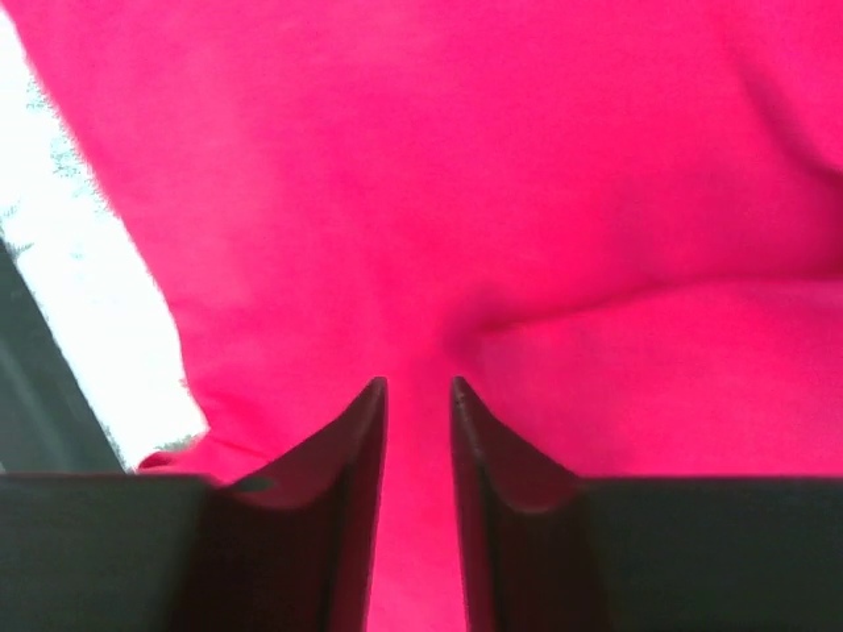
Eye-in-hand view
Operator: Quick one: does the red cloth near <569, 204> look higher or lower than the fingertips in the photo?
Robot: higher
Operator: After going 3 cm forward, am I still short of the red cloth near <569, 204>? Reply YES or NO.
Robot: YES
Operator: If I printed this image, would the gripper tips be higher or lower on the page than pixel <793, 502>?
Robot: higher
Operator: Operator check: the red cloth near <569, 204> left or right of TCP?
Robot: right
